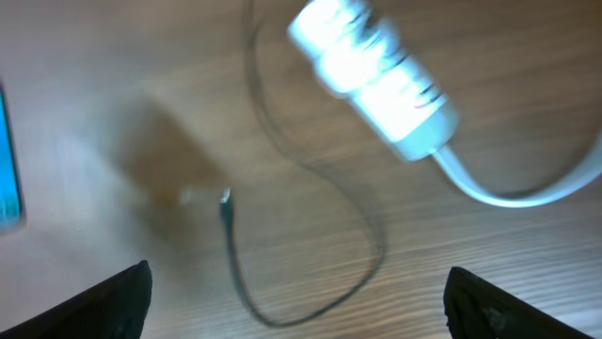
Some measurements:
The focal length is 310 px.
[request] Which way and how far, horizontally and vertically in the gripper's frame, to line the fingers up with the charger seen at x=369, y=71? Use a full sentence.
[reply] The alignment correction needed for the charger seen at x=369, y=71 in gripper coordinates is 6.8 cm to the right and 3.4 cm up.
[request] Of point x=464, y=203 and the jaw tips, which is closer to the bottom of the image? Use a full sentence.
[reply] The jaw tips are closer to the bottom edge than point x=464, y=203.
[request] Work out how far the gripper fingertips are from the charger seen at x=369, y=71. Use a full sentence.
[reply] The charger seen at x=369, y=71 sits 25.3 cm from the gripper's fingertips.
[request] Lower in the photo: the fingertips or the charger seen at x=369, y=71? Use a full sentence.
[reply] The fingertips are lower in the photo.
